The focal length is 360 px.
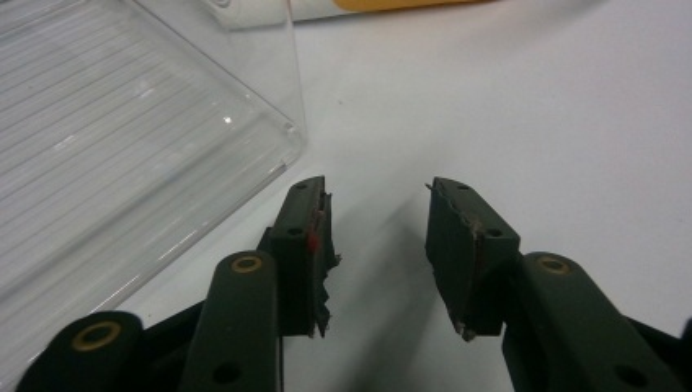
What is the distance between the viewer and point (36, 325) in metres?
0.100

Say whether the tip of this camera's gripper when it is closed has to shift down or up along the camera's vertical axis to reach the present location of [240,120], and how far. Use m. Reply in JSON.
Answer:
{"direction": "up", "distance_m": 0.032}

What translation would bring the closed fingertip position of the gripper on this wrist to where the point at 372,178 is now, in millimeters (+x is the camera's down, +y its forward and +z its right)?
(-8, 12, -1)

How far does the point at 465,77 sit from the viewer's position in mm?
147

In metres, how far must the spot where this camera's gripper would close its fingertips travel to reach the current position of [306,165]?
0.031

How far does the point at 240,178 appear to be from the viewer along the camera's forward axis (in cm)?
12.3

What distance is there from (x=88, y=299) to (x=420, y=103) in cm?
13.0

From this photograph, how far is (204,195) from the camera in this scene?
0.120 metres

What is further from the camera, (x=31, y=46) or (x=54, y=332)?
(x=31, y=46)

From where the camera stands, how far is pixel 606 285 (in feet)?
0.345

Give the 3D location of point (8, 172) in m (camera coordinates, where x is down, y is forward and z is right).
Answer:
(-0.009, 0.126, -0.121)

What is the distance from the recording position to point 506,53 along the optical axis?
15.4cm

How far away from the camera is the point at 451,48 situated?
0.156 metres

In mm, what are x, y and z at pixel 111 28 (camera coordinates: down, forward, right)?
(-79, 166, -111)

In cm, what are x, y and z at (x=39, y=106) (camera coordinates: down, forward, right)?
(-3.6, 14.2, -12.3)

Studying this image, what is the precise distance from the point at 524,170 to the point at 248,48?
12.5 cm

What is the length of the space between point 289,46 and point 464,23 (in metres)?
0.081

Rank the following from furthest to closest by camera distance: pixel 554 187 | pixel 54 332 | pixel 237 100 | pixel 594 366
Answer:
pixel 237 100
pixel 554 187
pixel 54 332
pixel 594 366

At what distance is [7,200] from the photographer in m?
0.120

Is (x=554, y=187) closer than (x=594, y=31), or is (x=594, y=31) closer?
(x=554, y=187)

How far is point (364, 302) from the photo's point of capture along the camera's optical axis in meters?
0.103

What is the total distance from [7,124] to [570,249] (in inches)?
8.21

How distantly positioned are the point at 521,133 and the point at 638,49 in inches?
3.10

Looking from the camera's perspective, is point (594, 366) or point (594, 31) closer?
point (594, 366)

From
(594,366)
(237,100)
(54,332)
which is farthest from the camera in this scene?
(237,100)

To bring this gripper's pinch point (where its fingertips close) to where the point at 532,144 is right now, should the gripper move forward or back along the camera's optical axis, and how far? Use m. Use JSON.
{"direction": "forward", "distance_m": 0.019}
